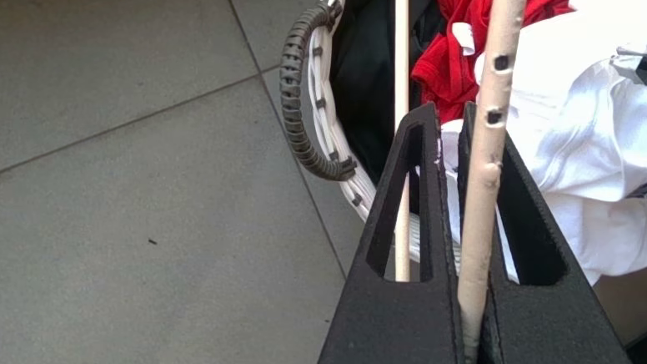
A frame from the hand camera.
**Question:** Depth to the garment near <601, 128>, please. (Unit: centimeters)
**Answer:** 33.2 cm

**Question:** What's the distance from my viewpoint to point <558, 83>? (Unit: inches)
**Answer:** 13.4 in

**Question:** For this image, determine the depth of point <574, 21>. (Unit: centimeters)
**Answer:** 35.8 cm

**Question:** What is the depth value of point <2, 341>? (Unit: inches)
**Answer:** 27.8 in

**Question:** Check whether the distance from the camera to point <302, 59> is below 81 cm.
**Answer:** Yes

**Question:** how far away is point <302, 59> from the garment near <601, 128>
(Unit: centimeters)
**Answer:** 19.7 cm

